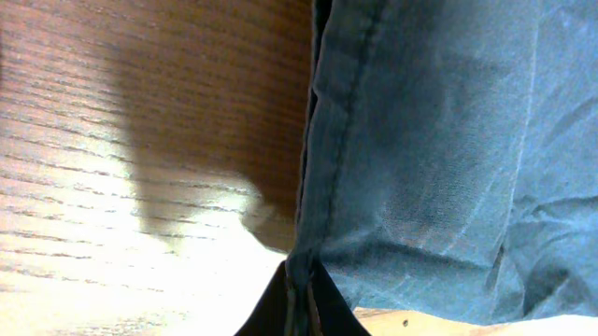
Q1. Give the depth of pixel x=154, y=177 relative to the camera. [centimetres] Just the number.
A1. 10.4

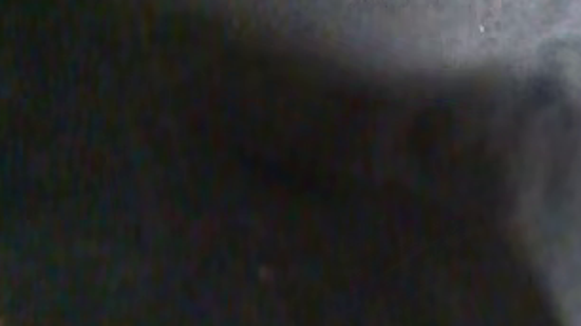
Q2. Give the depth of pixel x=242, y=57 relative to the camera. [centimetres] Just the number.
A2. 9.7

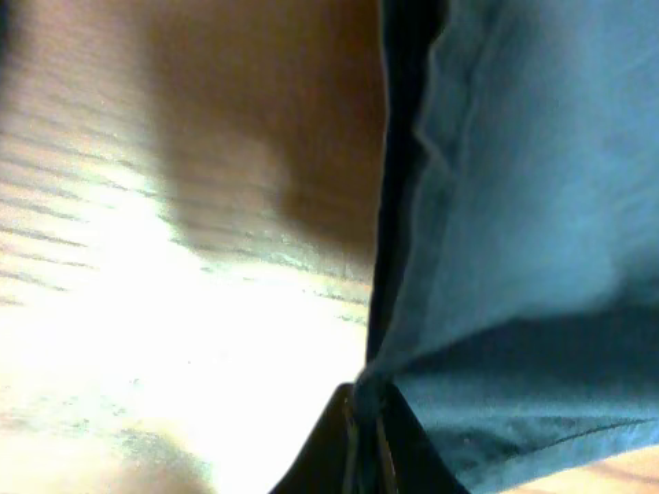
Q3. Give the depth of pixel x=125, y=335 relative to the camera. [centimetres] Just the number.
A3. 14.6

